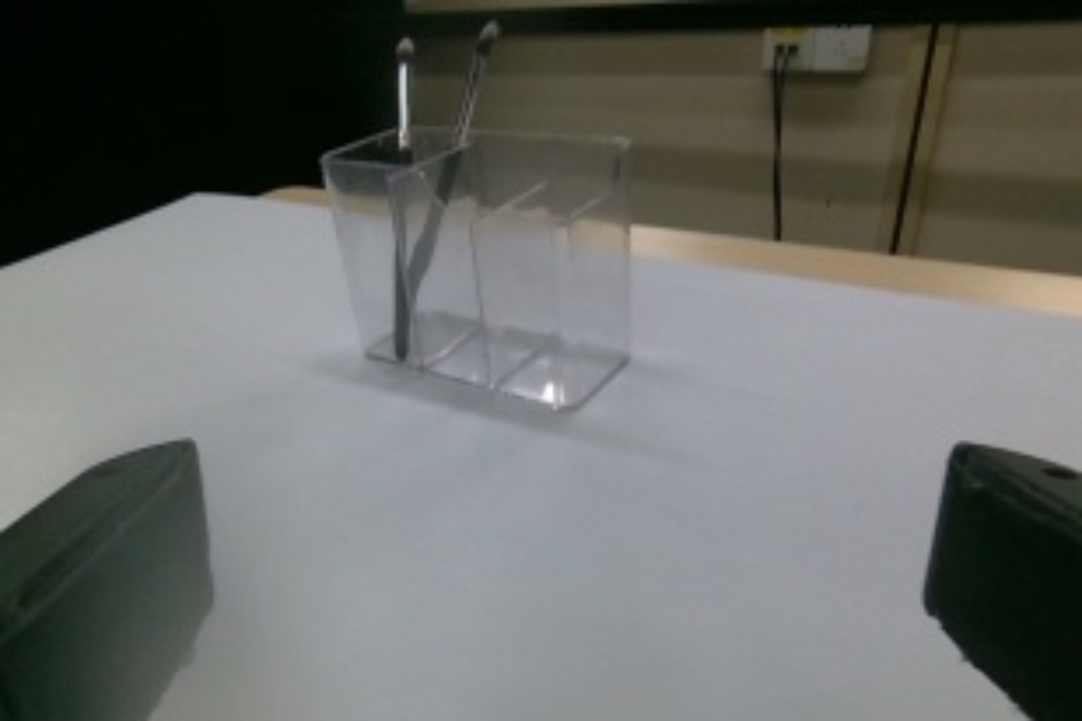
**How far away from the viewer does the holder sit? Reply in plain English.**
The camera is 306 mm from the holder.

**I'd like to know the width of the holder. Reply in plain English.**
Something like 132 mm.

